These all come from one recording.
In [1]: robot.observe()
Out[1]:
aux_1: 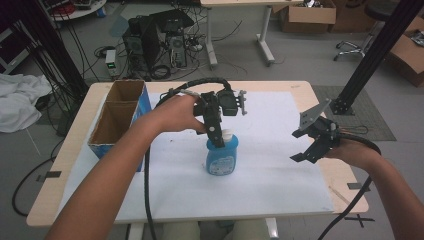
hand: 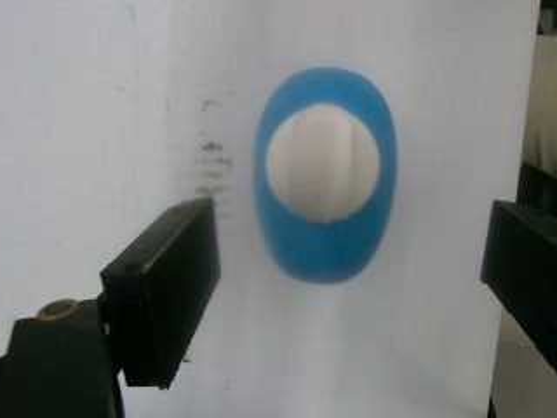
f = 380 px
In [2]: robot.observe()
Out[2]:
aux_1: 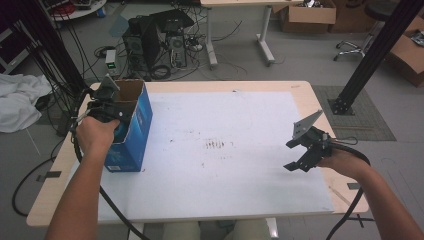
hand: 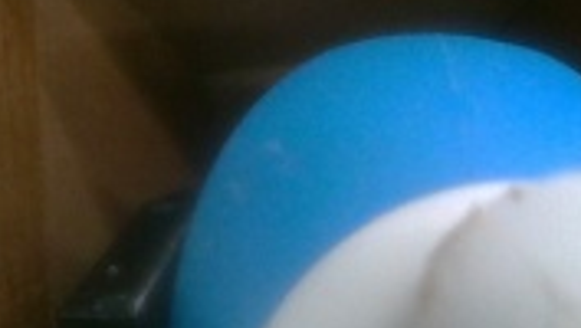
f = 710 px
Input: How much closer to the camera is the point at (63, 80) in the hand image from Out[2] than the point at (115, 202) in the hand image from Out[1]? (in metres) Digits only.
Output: 0.216
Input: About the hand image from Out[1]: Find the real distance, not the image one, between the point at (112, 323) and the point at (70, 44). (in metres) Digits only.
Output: 0.306
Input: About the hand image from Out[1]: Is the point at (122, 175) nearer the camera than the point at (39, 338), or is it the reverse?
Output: point at (39, 338)
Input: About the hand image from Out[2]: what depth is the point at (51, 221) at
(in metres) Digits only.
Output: 0.084
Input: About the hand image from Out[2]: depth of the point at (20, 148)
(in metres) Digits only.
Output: 0.088
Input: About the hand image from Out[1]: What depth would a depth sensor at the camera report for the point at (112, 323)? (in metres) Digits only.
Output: 0.075
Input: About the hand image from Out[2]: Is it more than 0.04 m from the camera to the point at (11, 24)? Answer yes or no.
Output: Yes
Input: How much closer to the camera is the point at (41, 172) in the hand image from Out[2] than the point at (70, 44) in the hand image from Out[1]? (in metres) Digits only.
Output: 0.217
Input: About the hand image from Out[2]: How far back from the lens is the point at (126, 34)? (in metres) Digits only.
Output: 0.123
